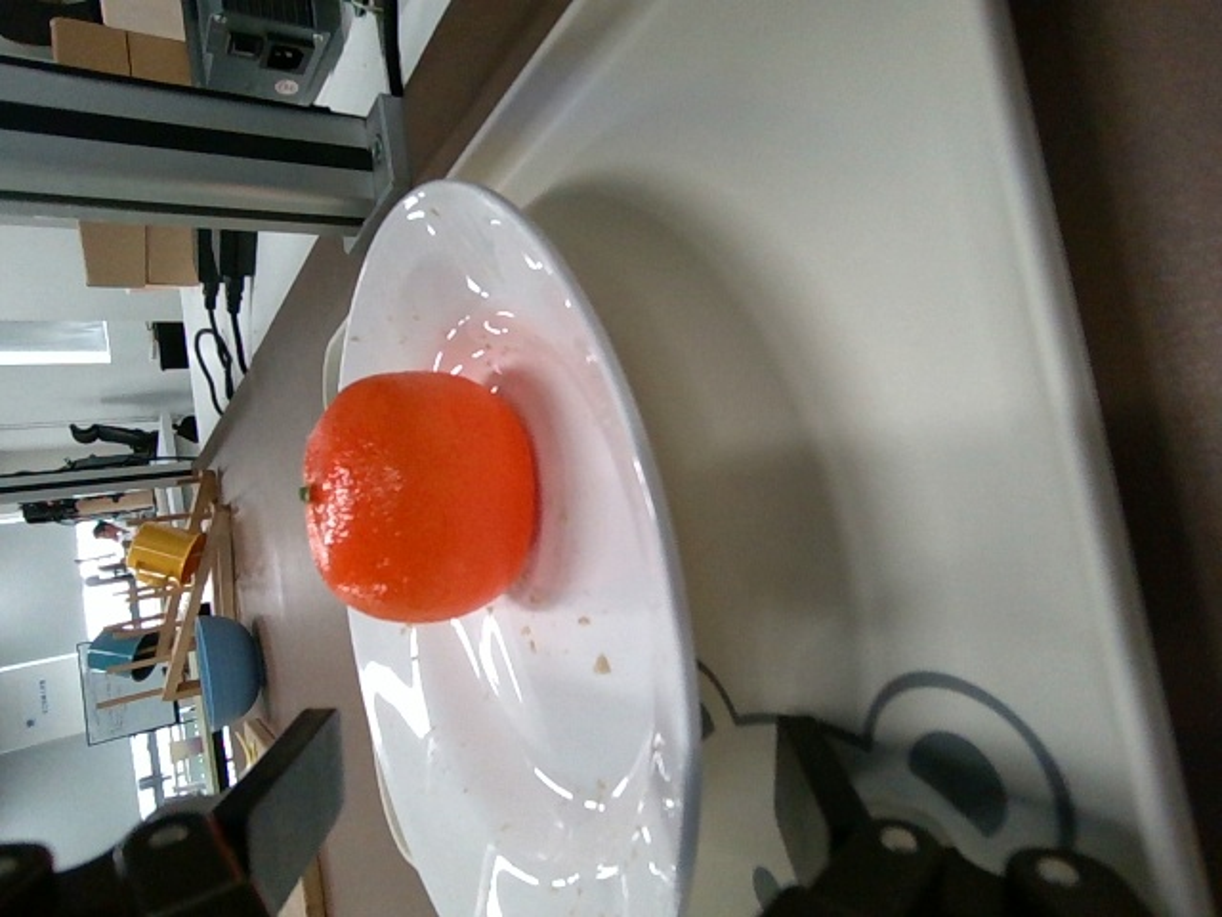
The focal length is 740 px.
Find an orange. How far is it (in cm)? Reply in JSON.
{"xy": [422, 491], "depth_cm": 19.1}
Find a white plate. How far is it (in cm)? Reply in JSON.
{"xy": [531, 721], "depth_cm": 23.3}
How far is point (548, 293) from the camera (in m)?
0.180
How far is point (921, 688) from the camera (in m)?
0.120
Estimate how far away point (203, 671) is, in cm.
82.8
